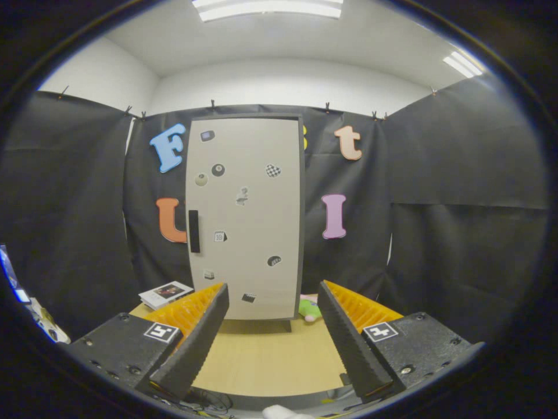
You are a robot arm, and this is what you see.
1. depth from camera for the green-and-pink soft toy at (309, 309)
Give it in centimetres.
Around 74.6 centimetres.
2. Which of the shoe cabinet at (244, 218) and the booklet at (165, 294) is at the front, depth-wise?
The shoe cabinet is closer to the camera.
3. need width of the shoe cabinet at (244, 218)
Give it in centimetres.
It's about 39.4 centimetres across.
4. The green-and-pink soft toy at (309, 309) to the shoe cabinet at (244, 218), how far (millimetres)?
Just about 553 millimetres.
